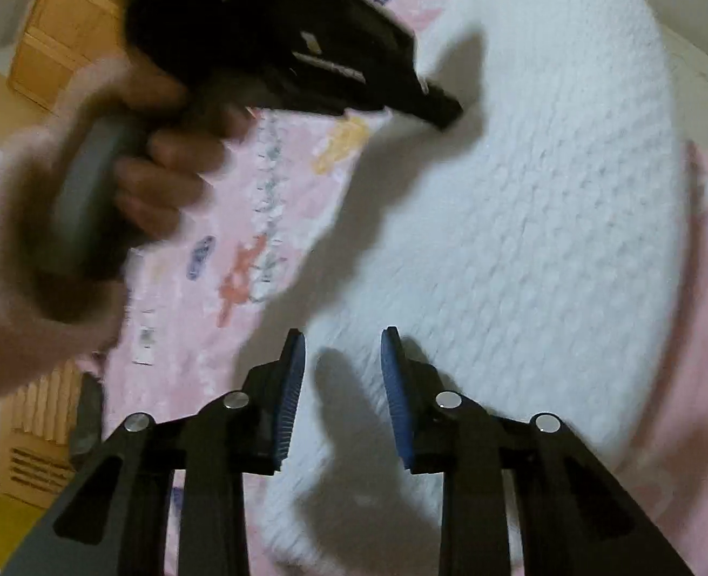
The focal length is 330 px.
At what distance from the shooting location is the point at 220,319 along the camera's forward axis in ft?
1.804

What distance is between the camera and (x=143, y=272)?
3.543ft

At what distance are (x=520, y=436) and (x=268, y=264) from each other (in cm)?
46.4

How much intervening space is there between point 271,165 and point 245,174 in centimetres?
12.5

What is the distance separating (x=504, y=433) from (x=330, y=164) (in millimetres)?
466

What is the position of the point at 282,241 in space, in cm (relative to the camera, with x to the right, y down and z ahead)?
(-10.7, -6.9, 49.1)

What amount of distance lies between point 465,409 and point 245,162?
0.801 metres

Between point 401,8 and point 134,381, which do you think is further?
point 134,381

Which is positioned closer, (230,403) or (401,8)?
(230,403)

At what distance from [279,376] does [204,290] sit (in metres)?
0.616

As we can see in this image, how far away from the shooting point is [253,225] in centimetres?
58.1

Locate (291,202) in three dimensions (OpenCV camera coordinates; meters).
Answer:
(-0.099, -0.137, 0.516)

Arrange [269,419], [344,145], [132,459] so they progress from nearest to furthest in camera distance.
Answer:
[132,459], [269,419], [344,145]

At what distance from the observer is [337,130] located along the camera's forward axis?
50.3 centimetres

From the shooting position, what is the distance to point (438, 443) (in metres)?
0.072

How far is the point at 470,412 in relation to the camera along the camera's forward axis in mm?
80

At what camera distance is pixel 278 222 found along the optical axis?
0.520 meters

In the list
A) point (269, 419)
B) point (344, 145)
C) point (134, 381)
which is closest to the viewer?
point (269, 419)

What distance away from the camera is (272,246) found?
506 millimetres

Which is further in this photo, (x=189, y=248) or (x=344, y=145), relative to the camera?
(x=189, y=248)

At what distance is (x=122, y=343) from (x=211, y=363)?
77.6 centimetres

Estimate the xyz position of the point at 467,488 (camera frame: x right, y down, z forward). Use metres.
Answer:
(0.023, 0.041, 0.056)

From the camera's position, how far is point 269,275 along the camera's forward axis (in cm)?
48.6
